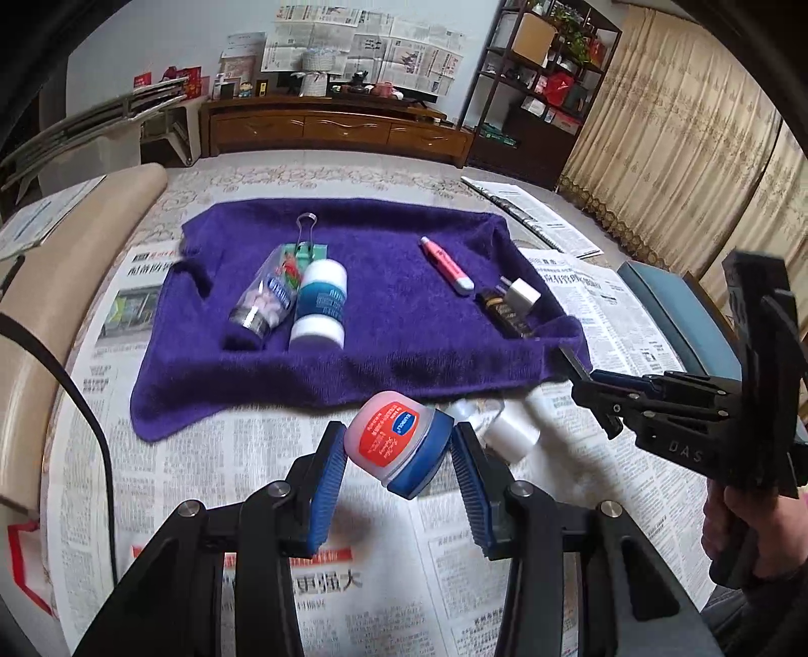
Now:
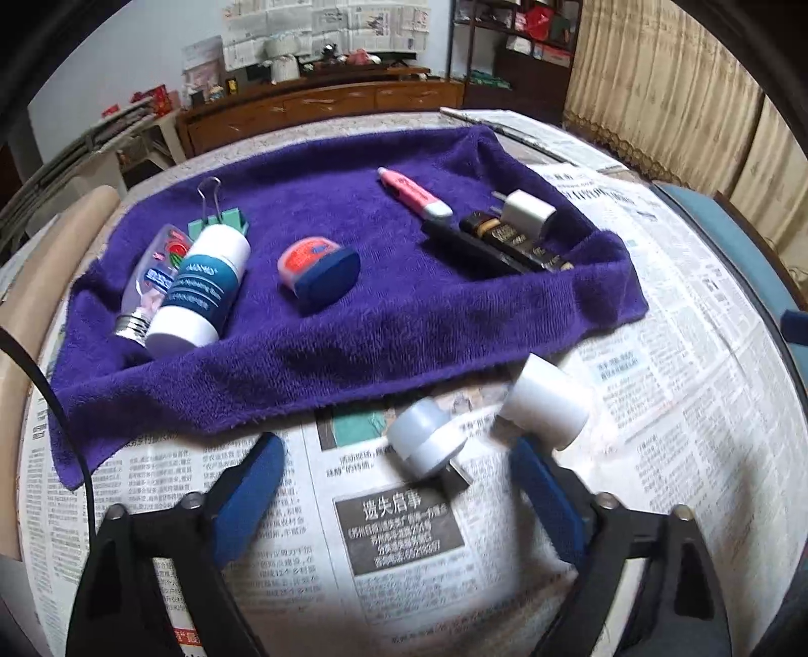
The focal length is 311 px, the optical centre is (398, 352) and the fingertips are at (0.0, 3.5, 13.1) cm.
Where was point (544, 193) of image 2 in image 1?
[535, 282]
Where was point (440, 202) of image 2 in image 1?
[467, 277]
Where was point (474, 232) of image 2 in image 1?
[484, 304]
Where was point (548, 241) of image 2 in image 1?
[530, 316]
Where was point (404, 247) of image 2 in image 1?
[442, 305]
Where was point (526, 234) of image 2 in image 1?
[517, 312]
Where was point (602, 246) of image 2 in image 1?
[565, 327]
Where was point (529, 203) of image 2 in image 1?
[525, 290]
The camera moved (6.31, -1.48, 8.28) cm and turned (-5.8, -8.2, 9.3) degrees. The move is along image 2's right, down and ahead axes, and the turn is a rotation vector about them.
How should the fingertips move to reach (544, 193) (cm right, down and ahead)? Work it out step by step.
Same point in image 1: (535, 282)
Lens distortion: too large to triangulate
Estimated depth ≈ 17.6 cm
Right of the camera ≈ 9.9 cm
Down from the camera ≈ -10.9 cm
From the fingertips = (right, down, depth) - fingertips = (9.9, -10.9, 17.6) - (0.0, 3.5, 13.1) = (9.9, -14.4, 4.5) cm
Is that point where the fingertips would close? no
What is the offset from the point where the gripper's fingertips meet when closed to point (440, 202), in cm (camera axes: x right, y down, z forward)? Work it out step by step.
Same point in image 1: (467, 277)
Lens distortion: small
With the camera's turn undone = (467, 277) rotated by (5.8, 8.2, -9.3) degrees = (502, 224)
Disparity in x = 502 - 440 = 62 px
Pixels from centre = 502 - 398 = 104 px
Depth = (focal length * move right - pixels from centre * move ahead) / disparity = (311 * 6.31 - 104 * 8.28) / 62 = (1962.41 - 861.12) / 62 = 1101.29 / 62 = 17.8 cm
Right of the camera ≈ 2.6 cm
Down from the camera ≈ -9.4 cm
From the fingertips = (right, down, depth) - fingertips = (2.6, -9.4, 17.8) - (0.0, 3.5, 13.1) = (2.6, -12.9, 4.7) cm
Is that point where the fingertips would close? no
